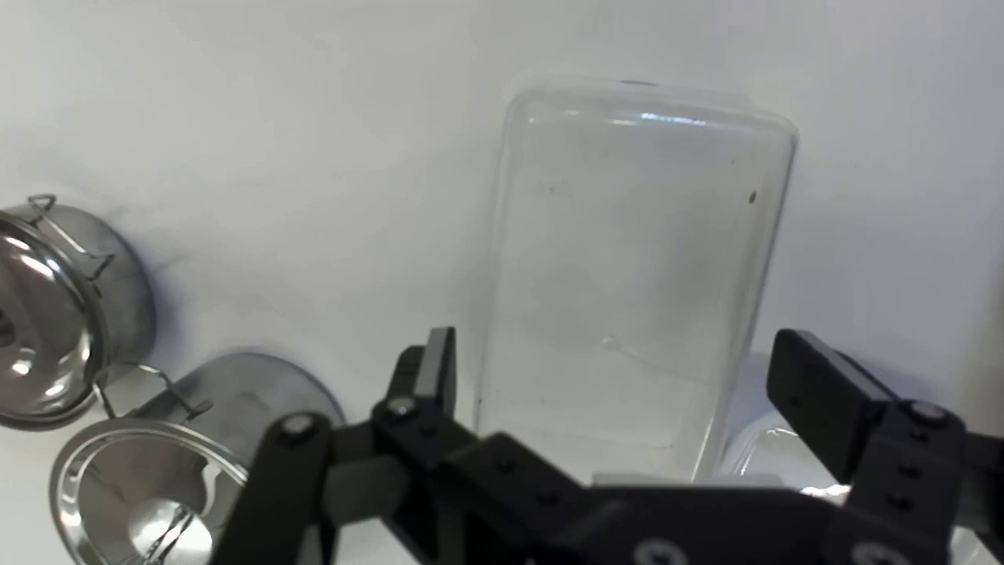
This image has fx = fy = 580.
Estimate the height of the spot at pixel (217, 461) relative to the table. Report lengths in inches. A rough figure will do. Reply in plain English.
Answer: It's 3 inches up.
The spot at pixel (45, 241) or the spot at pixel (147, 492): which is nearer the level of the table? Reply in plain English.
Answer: It's the spot at pixel (45, 241).
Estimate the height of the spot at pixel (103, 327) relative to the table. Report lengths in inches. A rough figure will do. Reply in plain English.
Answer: It's 1 inch up.
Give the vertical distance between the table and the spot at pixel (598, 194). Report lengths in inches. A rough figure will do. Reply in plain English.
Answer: It's 0 inches up.
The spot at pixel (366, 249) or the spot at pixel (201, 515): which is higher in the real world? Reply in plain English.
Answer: The spot at pixel (201, 515) is higher.
